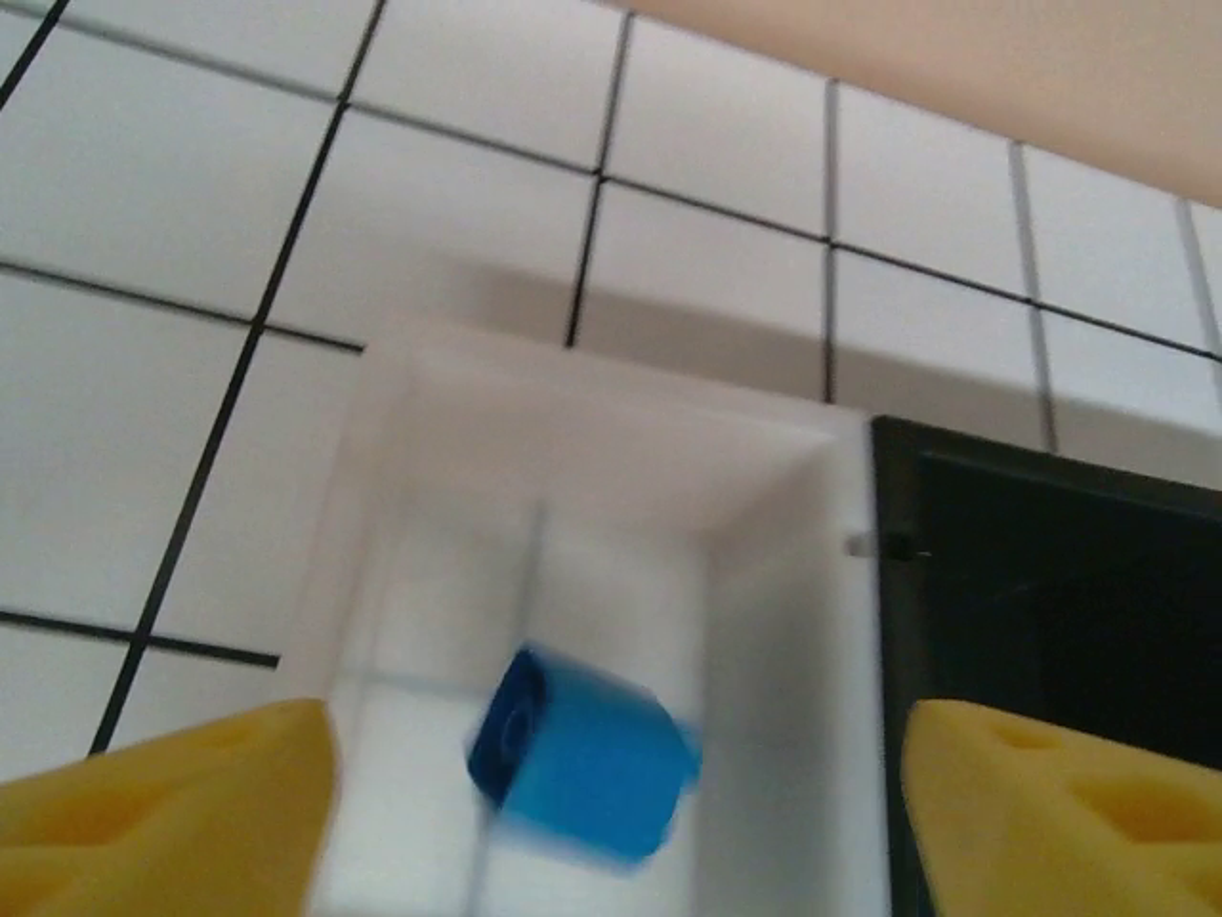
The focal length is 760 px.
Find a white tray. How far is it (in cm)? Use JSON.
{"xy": [646, 524], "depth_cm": 23.5}
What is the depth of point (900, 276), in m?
0.317
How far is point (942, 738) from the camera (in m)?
0.085
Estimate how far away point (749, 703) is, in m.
0.202
